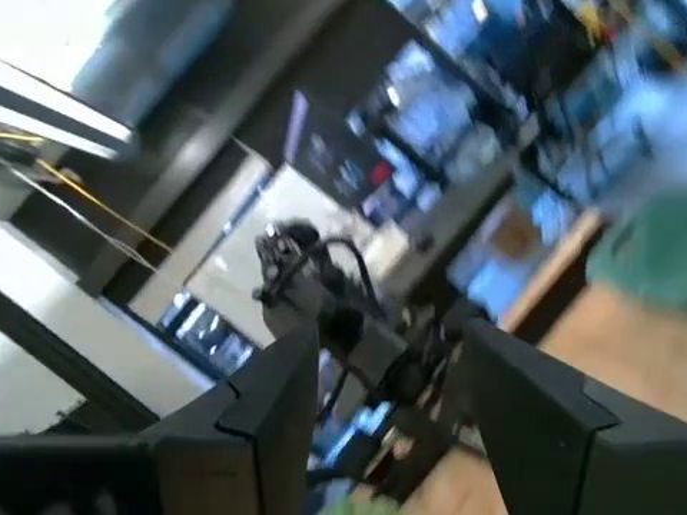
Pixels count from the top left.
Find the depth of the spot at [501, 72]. Around 8.7 feet
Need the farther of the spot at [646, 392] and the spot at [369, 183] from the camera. The spot at [369, 183]
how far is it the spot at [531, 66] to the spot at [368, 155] Around 5.3 feet
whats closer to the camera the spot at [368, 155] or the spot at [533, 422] The spot at [533, 422]
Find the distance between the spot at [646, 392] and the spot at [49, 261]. Around 12.8 feet
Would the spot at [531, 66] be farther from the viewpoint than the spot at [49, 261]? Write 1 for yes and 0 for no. 0
